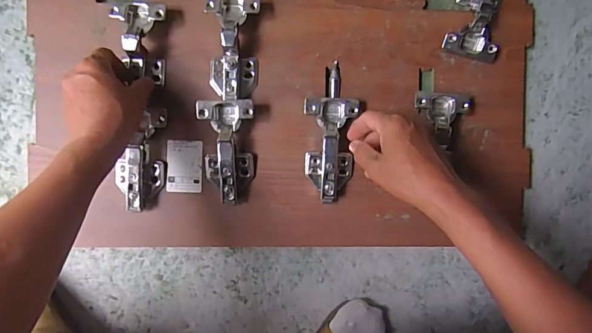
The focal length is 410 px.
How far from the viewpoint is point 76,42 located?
468mm

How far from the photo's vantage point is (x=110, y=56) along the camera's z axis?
418 millimetres

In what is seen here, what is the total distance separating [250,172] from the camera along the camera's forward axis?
474 mm

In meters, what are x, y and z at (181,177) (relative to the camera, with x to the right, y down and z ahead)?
(-0.131, 0.013, 0.476)

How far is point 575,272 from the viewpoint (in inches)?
19.47

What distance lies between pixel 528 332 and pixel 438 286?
225 millimetres

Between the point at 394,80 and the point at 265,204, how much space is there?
20.7 centimetres

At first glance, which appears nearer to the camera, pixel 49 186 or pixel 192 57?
pixel 49 186

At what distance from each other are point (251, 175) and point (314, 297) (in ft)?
0.553

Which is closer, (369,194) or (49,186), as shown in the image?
(49,186)

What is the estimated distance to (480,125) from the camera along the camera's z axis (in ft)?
1.535

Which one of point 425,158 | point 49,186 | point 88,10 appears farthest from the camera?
point 88,10

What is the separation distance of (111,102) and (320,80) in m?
0.220

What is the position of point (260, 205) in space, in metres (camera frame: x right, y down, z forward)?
(-0.041, 0.045, 0.478)

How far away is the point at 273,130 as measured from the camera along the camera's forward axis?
1.546 ft

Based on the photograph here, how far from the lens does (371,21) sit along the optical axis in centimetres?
46.3

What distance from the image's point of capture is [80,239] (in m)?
0.488

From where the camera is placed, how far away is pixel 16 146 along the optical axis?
1.604 feet

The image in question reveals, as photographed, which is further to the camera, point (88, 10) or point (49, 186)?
point (88, 10)

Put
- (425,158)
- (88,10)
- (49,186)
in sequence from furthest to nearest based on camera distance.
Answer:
(88,10) > (425,158) > (49,186)

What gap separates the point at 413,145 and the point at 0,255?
311mm

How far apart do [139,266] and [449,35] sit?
1.480 ft

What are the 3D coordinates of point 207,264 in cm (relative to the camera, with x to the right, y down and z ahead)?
(-10.7, 11.8, 49.7)
